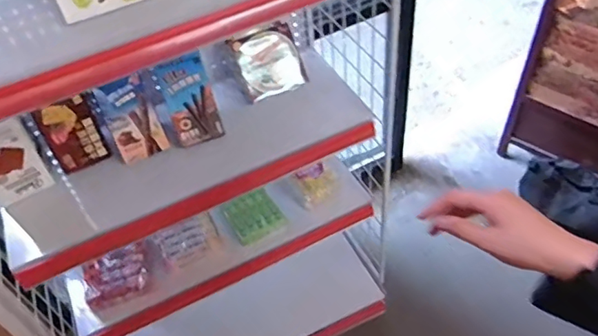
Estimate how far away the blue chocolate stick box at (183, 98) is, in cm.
95.6
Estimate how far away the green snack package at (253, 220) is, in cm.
116.4
